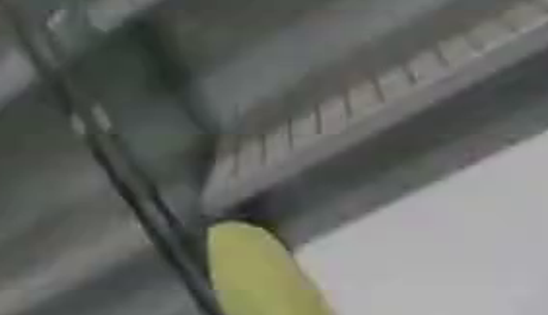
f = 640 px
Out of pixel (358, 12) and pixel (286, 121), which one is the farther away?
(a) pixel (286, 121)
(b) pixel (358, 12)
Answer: (b)
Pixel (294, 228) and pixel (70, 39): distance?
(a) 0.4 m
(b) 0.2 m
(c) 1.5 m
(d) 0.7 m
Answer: (d)
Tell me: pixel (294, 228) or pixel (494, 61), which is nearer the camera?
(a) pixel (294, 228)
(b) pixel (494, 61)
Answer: (b)
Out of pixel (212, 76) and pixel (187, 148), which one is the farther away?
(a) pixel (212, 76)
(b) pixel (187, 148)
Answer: (a)
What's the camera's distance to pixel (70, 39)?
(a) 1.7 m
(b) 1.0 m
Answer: (b)
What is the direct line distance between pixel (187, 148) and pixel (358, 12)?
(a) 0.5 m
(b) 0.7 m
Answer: (a)
